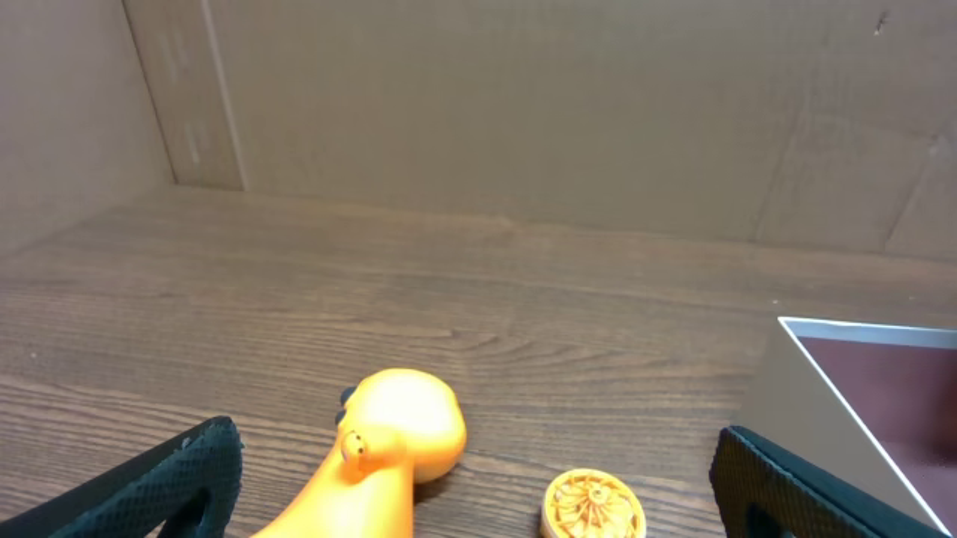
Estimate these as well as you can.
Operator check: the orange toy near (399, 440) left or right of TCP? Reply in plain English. To center on the orange toy near (399, 440), the arm must translate left.
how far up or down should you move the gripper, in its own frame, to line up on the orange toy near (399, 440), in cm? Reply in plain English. The up/down move of the end effector in its own frame that lines it up with the orange toy near (399, 440) is 10.2 cm down.
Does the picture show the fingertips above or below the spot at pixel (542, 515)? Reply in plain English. The fingertips appear above the spot at pixel (542, 515) in the picture.
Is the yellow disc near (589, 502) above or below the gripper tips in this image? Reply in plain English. In the image, the yellow disc near (589, 502) is below the gripper tips.
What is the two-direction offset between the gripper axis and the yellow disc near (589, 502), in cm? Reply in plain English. In gripper coordinates, pointing the fingers straight at the yellow disc near (589, 502) calls for a shift of 5.6 cm right and 14.4 cm down.
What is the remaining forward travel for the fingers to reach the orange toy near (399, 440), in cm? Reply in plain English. For the fingertips to be even with the orange toy near (399, 440), the arm must advance 10.1 cm.
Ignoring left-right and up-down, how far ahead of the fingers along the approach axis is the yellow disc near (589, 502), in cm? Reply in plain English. Measured along the approach axis, the fingertips are short of the yellow disc near (589, 502) by 10.0 cm.
